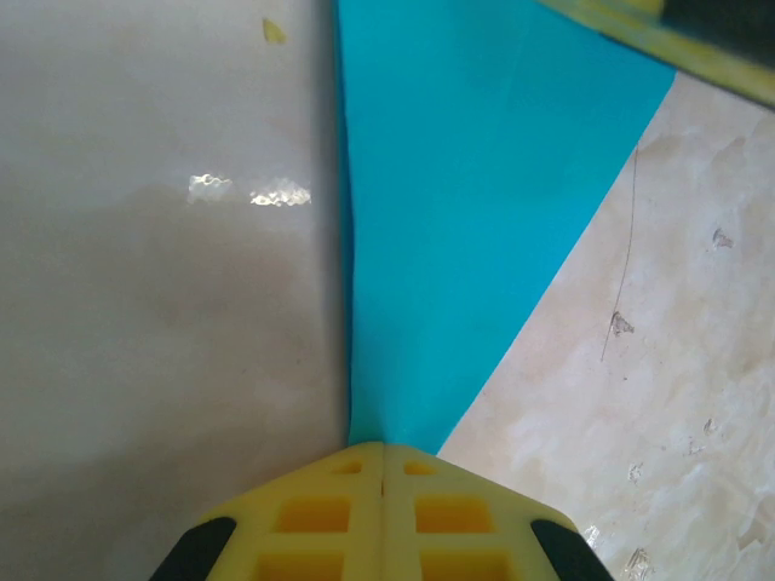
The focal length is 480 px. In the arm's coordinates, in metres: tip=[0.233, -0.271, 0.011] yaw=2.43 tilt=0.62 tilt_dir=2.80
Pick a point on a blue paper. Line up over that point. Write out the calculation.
Blue paper: at (497, 118)
Going straight down, the gripper lands at: (378, 463)
Error right in the picture ≈ 0.026 m
Error up in the picture ≈ 0.067 m
Picture right, in the arm's axes = (cos(yaw), sin(yaw)) = (cos(2.43), sin(2.43)) = (-0.757, 0.653)
Picture up, in the arm's axes = (-sin(yaw), cos(yaw)) = (-0.653, -0.757)
Move = error right × picture right + error up × picture up = 0.026 × (-0.757, 0.653) + 0.067 × (-0.653, -0.757) = (-0.063, -0.034) m
New position = tip + move = (0.233, -0.271) + (-0.063, -0.034) = (0.170, -0.305) m
Distance to move = √((-0.063)² + (-0.034)²) = 0.072 m
Already lined up (within 0.02 m)? 0.072 ≥ 0.02, so no
